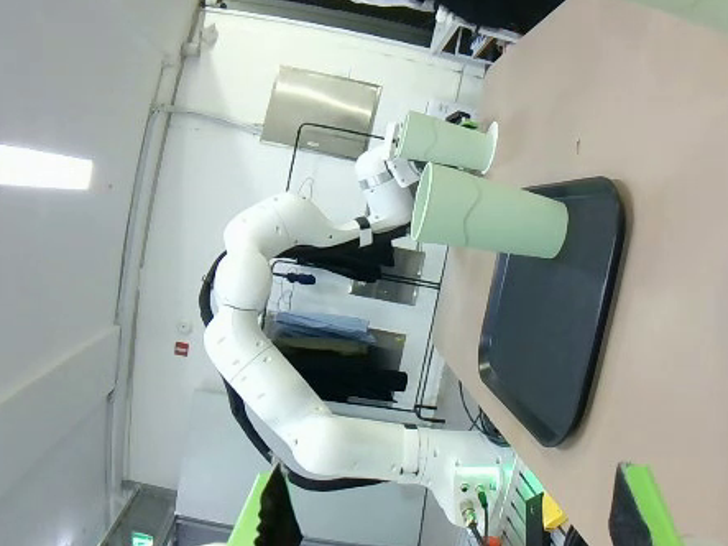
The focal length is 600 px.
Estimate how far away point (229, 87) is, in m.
4.079
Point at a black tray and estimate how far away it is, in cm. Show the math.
Pixel: (548, 303)
Edge pixels: (522, 421), (579, 179)
Span in the image = sqrt((579 - 522)**2 + (421 - 179)**2) = 249 px
Real span ~ 26.4 cm
Depth = focal length * real span / span in the image = 600 * 26.4 / 249 = 63.6 cm
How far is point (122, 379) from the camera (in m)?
4.040
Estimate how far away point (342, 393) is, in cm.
427.5
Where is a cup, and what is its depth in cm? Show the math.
Pixel: (464, 209)
Edge pixels: (416, 200), (566, 230)
Span in the image = sqrt((566 - 416)**2 + (230 - 200)**2) = 153 px
Real span ~ 16.3 cm
Depth = focal length * real span / span in the image = 600 * 16.3 / 153 = 63.9 cm
